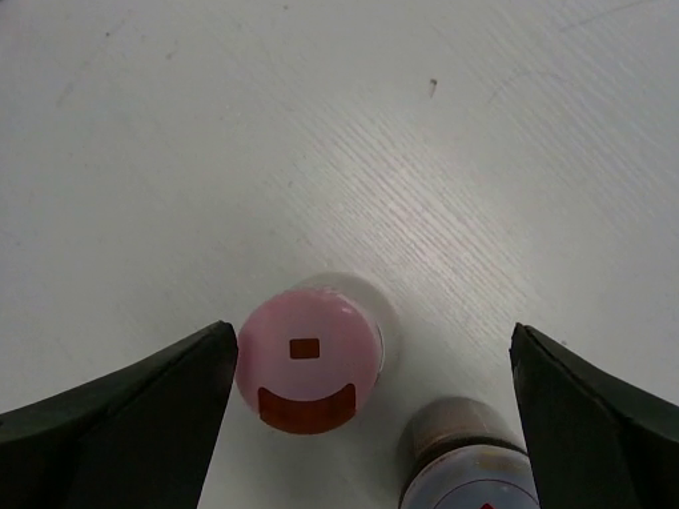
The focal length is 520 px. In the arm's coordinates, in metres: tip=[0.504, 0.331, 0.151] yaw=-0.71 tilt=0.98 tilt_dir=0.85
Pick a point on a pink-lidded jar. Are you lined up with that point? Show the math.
Pink-lidded jar: at (318, 344)
Going straight down, the gripper lands at: (373, 335)
Offset right in the picture ≈ -0.017 m
Offset up in the picture ≈ -0.003 m
Picture right, in the arm's axes = (cos(yaw), sin(yaw)) = (cos(-0.71), sin(-0.71)) = (0.758, -0.652)
Picture up, in the arm's axes = (-sin(yaw), cos(yaw)) = (0.652, 0.758)
Move = offset right × picture right + offset up × picture up = -0.017 × (0.758, -0.652) + (-0.003) × (0.652, 0.758) = (-0.015, 0.009) m
Goal = tip + move = (0.504, 0.331) + (-0.015, 0.009) = (0.489, 0.340) m
Distance to move = √((-0.015)² + 0.009²) = 0.017 m
Lined up (within 0.02 m)? 0.017 < 0.02, so yes
